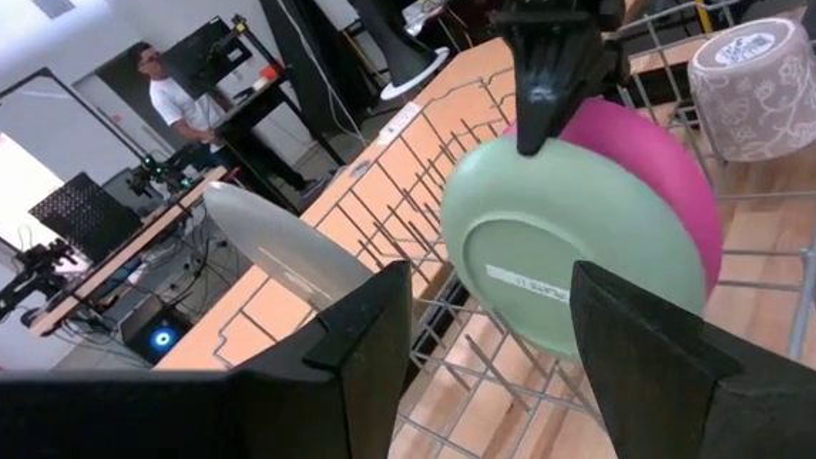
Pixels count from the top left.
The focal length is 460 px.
> How far to the left or right of where the gripper is pointing is the pink dish near (x=662, y=160)?
Seen from the wrist camera, the pink dish near (x=662, y=160) is offset from the fingertips by 12.1 cm right.
> From the tips of the fingers, how far forward along the approach axis is the pink dish near (x=662, y=160)?
The approach-axis offset between the TCP and the pink dish near (x=662, y=160) is 16.6 cm.
